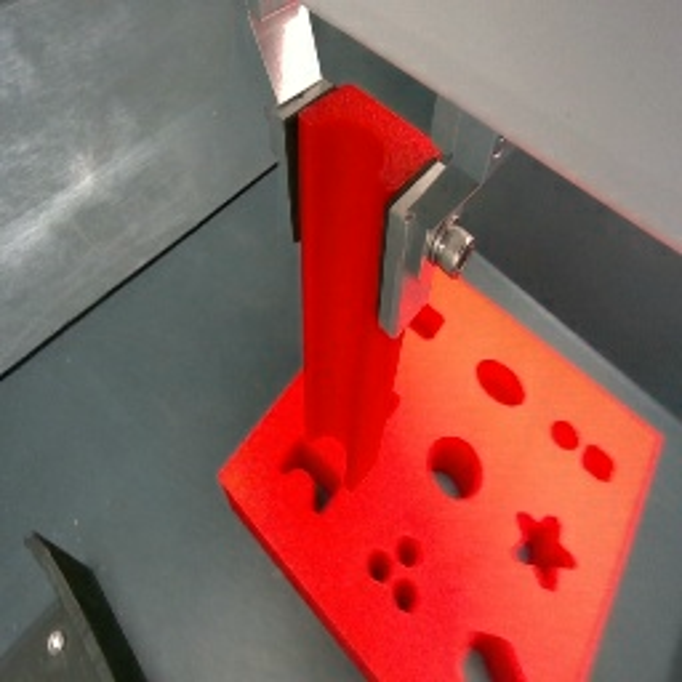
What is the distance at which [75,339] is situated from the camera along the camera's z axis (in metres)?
0.390

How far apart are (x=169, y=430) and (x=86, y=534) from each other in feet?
0.269

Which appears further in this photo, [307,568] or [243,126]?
[243,126]

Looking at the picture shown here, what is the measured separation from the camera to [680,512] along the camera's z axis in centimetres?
33.1

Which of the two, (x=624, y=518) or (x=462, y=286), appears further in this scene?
(x=462, y=286)

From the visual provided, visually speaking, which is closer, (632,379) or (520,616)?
(520,616)

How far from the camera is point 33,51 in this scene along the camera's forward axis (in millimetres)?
378

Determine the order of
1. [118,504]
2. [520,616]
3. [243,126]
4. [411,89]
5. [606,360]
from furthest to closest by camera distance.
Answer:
[243,126] → [411,89] → [606,360] → [118,504] → [520,616]

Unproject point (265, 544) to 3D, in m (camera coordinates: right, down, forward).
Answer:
(-0.047, 0.106, 0.286)

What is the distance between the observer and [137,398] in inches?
14.37

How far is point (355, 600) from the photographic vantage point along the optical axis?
10.00 inches

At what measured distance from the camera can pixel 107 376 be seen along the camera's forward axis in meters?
0.374

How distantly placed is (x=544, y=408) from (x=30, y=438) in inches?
16.40

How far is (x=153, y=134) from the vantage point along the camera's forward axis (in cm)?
42.8

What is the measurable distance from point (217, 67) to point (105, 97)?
0.120 metres

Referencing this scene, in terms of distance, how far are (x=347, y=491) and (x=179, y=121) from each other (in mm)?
345

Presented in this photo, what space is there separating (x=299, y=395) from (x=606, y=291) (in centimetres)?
28.5

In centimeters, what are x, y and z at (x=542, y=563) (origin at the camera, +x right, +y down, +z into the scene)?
(14.5, 11.6, 28.6)

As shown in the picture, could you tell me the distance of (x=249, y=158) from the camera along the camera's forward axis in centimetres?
48.0

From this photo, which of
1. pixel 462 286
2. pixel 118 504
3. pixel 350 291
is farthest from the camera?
pixel 462 286

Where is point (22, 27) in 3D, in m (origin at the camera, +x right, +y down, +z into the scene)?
(-0.281, -0.213, 0.374)

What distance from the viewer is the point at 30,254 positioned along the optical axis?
0.374 m

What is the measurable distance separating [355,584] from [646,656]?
0.211 meters
